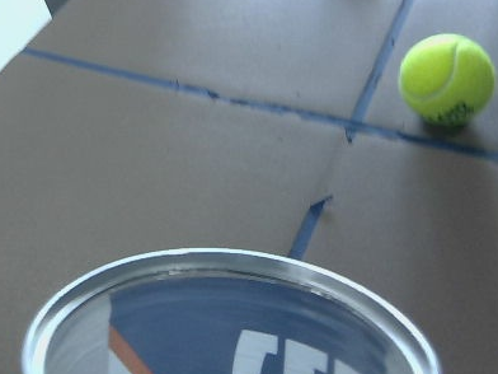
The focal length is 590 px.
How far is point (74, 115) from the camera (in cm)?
59.8
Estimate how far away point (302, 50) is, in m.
0.589
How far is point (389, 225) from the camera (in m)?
0.426
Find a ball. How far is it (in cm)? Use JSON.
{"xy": [446, 82], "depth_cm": 44.1}
